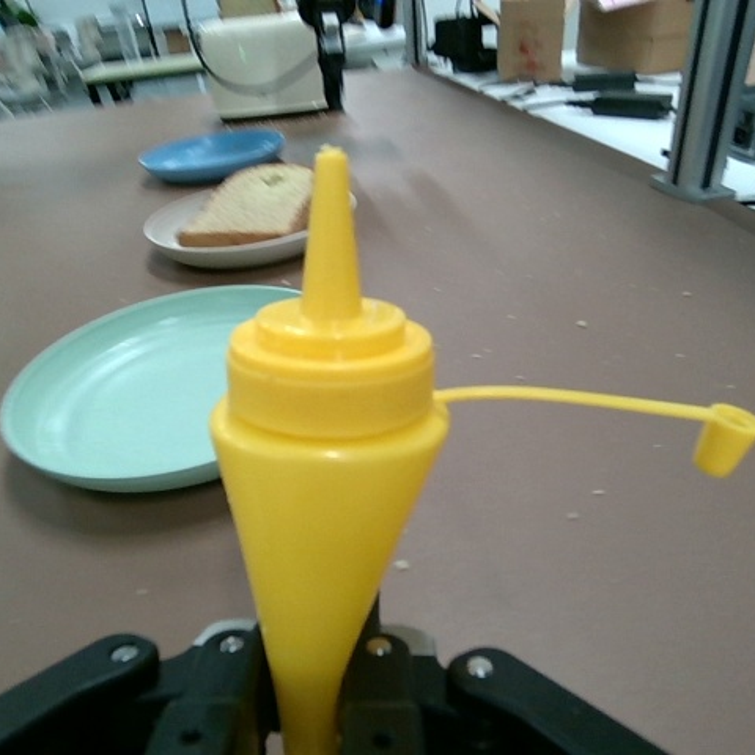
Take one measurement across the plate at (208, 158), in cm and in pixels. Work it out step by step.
Actual span: about 18.0 cm
Edge pixels: (145, 169), (281, 146)
Span in pixels = sqrt((281 - 145)^2 + (169 - 146)^2) = 138 px
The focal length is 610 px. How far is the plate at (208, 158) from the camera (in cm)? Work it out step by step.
Depth = focal length * actual span / span in pixels = 610 * 18.0 / 138 = 79.6 cm
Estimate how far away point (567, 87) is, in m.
1.173
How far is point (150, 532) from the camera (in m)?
0.276
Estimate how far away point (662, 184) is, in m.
0.604
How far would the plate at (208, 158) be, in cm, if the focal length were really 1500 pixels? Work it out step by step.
Depth = focal length * actual span / span in pixels = 1500 * 18.0 / 138 = 195.7 cm
